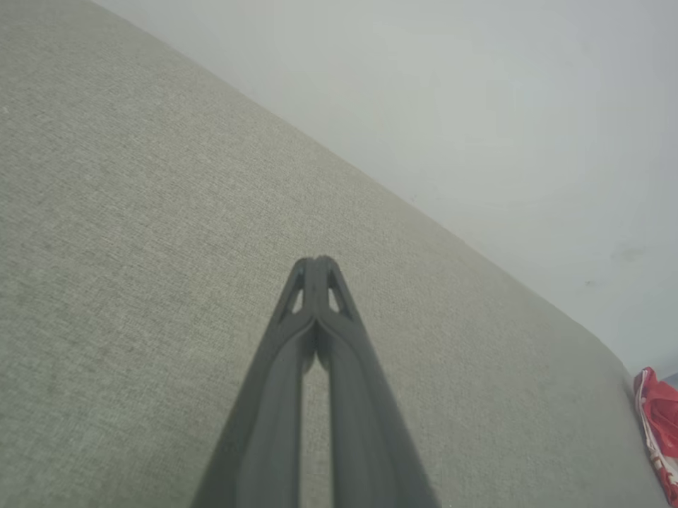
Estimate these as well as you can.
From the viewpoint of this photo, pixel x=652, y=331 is 88.3 cm away.
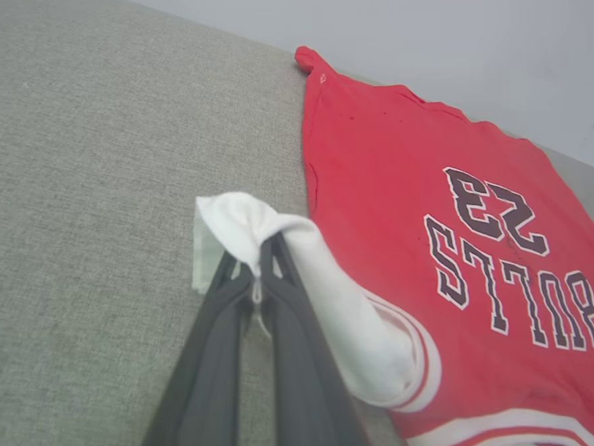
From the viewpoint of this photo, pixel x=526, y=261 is 27.5 cm away.
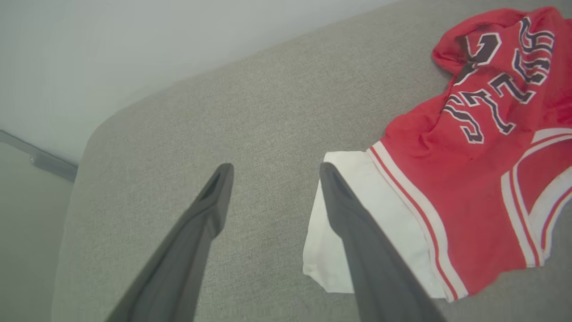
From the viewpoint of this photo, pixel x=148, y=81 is 56.2 cm away.
